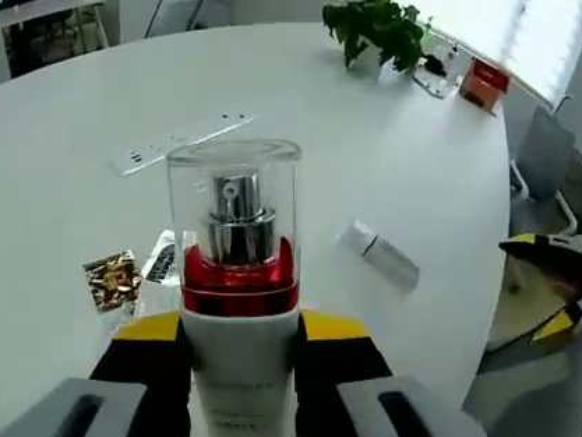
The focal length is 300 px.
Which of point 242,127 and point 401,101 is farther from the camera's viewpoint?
point 401,101

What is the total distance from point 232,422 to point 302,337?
52 mm

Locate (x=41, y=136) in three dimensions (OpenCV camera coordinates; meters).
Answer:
(-0.463, -0.142, 0.389)

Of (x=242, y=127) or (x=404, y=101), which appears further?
(x=404, y=101)

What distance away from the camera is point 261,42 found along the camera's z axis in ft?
3.052

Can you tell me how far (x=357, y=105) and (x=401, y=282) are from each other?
505mm

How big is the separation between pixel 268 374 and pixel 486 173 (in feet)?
2.679

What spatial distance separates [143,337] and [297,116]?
0.587 meters

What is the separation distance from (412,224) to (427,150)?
28.9 centimetres

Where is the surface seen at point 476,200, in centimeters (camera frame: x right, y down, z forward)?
(42.6, -2.4, 57.5)

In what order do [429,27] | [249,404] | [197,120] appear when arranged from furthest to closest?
[429,27], [197,120], [249,404]

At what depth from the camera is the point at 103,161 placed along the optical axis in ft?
1.294

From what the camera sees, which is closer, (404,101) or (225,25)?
(404,101)

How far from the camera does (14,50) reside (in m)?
1.779

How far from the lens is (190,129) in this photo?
1.626 feet

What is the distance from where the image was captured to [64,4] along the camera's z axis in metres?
1.263

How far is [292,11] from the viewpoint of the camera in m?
2.317

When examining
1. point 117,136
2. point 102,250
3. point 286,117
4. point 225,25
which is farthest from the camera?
point 225,25

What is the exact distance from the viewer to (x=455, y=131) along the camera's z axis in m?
0.802

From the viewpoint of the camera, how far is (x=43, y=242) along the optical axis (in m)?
0.280

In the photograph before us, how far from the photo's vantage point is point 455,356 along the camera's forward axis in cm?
32.7

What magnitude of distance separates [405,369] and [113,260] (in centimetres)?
37.2

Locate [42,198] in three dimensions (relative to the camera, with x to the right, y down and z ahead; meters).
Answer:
(-0.356, -0.016, 0.316)
